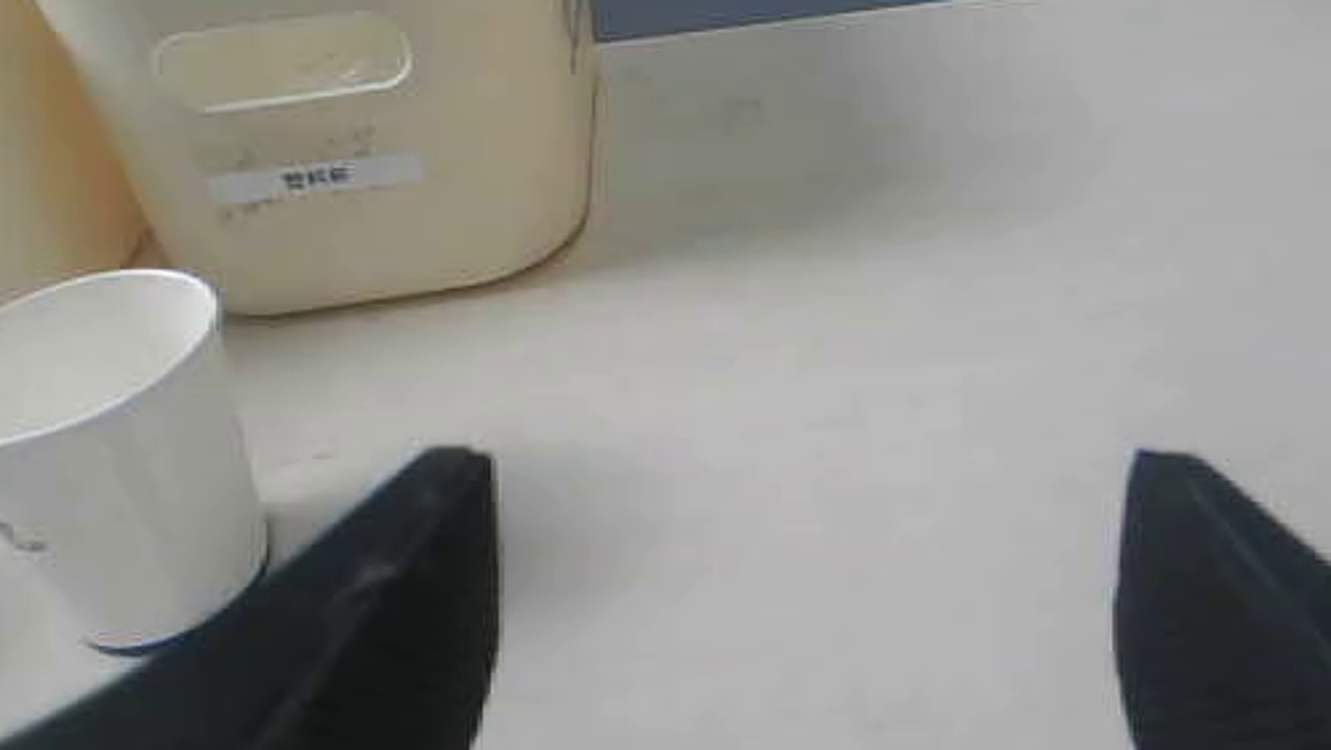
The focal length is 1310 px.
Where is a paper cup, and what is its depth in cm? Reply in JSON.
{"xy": [118, 447], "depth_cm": 32.1}
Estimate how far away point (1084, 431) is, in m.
0.401
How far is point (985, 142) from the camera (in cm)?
55.7
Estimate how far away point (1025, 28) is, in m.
0.651
